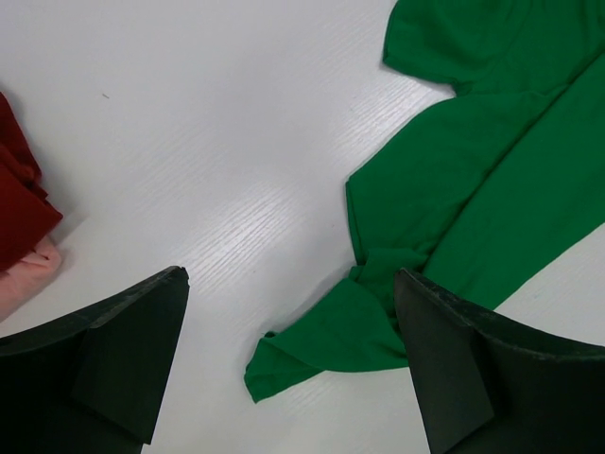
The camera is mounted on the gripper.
**Quick one: depth of the point at (x=477, y=340)?**
roughly 7.8 cm

**Checking: how far is the point at (x=359, y=145) from my camera right now?**
roughly 32.4 cm

**Tell me the distance from the camera to the point at (x=366, y=182).**
roughly 31.7 cm

**Please determine how far apart the point at (x=477, y=340) and the point at (x=359, y=145) are.**
roughly 26.5 cm

**How much distance separates the camera from the point at (x=174, y=252)?**
roughly 32.0 cm

**What depth does the camera see the point at (x=178, y=43) at?**
roughly 32.3 cm

